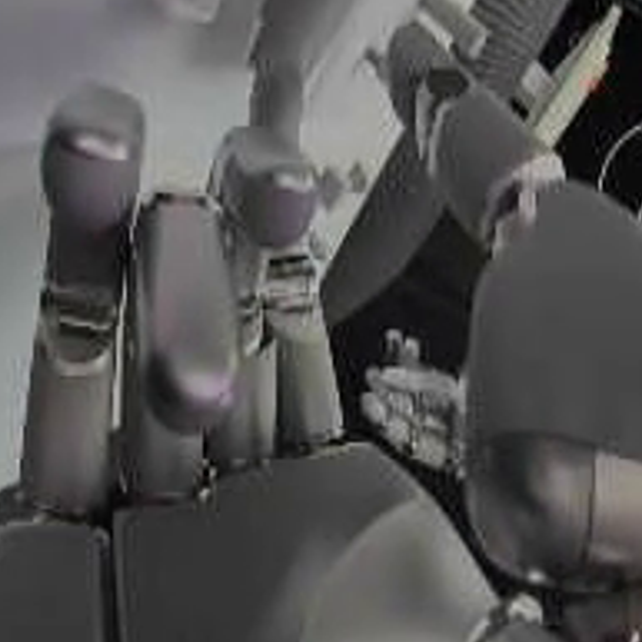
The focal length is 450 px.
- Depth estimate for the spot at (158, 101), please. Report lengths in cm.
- 15 centimeters
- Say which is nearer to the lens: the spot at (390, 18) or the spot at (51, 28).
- the spot at (51, 28)
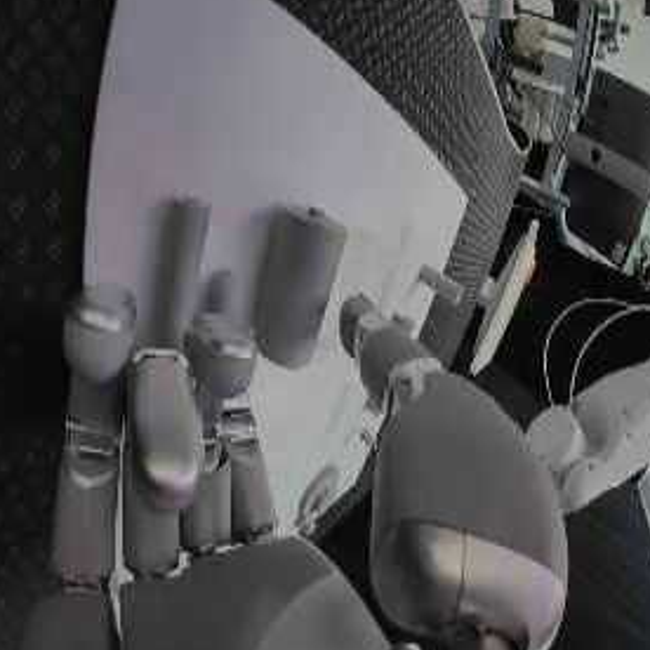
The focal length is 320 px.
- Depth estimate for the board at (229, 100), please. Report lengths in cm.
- 10 centimeters
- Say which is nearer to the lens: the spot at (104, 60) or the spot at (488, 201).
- the spot at (104, 60)
